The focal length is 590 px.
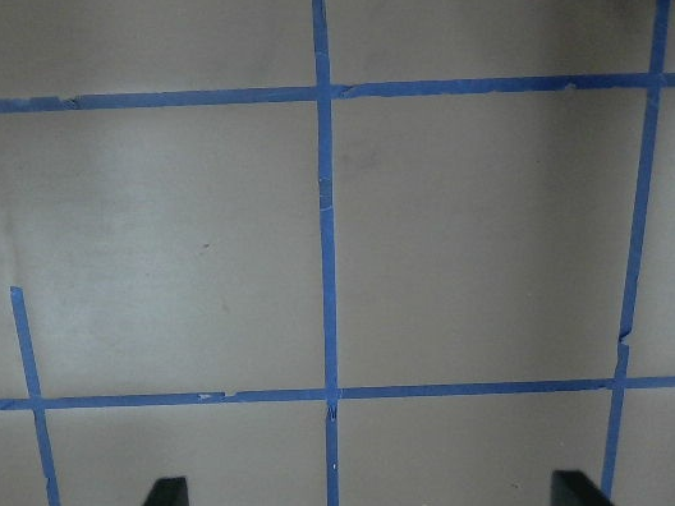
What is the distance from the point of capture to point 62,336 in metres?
0.471

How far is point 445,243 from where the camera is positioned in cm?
46.2

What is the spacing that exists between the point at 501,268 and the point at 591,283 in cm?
7.3

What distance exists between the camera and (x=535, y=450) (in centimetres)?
50.9

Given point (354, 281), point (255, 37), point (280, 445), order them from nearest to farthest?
point (255, 37) < point (354, 281) < point (280, 445)

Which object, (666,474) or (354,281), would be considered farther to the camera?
(666,474)

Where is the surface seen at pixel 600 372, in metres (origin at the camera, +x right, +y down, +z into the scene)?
(0.217, 0.099, 0.493)

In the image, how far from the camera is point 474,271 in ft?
1.536

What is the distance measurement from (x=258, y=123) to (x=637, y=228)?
0.299 metres

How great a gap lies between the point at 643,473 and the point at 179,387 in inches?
16.02

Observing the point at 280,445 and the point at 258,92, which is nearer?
the point at 258,92

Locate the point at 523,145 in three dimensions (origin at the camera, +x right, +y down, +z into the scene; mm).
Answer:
(137, -80, 445)

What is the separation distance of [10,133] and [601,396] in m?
0.508

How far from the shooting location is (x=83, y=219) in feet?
1.473

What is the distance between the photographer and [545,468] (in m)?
0.513

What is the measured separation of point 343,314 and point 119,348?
0.183 meters

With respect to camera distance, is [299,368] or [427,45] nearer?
[427,45]

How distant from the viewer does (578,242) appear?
0.465 metres

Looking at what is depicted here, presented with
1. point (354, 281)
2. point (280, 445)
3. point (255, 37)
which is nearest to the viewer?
point (255, 37)

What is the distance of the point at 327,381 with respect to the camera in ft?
1.601

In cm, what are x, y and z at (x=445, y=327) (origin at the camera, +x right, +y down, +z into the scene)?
(8.7, 6.0, 47.9)

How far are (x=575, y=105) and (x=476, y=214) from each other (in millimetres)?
104

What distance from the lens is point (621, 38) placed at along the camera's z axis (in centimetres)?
42.9
